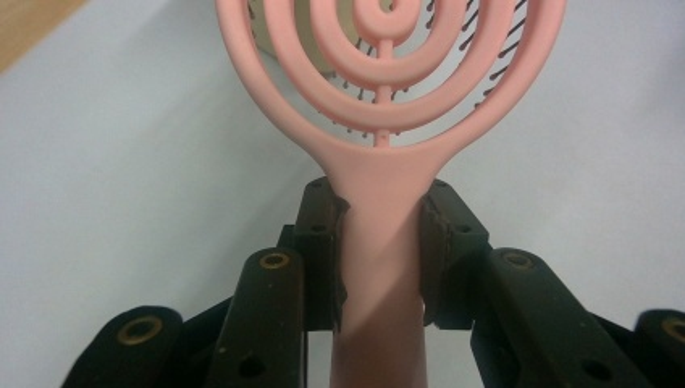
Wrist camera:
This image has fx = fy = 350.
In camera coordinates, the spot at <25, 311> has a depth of 18.8 cm.
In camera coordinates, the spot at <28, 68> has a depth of 23.5 cm.
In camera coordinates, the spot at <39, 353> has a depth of 18.1 cm.
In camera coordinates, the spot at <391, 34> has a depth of 7.0 cm.
